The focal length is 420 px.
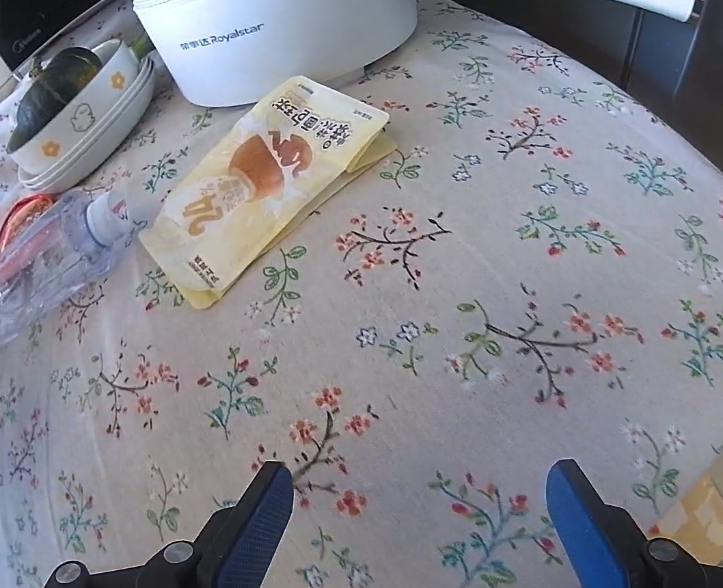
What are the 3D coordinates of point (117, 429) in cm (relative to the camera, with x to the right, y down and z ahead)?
(-13.5, 6.6, 19.2)

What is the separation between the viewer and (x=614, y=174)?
204 millimetres

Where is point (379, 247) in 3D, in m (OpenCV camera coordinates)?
(0.009, -0.023, 0.207)

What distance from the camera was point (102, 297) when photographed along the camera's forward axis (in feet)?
0.798

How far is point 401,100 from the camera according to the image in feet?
0.888

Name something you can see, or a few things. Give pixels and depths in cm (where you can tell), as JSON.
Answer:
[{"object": "yellow packet", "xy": [268, 178], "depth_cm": 23.3}, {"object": "bottle", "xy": [43, 266]}]

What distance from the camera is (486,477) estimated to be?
0.467 feet

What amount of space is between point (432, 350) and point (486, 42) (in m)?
0.280

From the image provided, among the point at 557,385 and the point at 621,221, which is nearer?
the point at 557,385

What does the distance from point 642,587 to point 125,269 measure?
295 millimetres

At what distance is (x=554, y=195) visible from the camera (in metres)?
0.204

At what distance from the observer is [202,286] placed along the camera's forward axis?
0.722ft

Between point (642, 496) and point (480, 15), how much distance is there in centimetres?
41.1

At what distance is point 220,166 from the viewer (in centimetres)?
24.5

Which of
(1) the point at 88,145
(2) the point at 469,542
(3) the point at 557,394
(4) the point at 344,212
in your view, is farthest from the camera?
(1) the point at 88,145

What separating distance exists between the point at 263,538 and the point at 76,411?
0.191 meters

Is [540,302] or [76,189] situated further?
[76,189]

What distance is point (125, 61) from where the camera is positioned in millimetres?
299
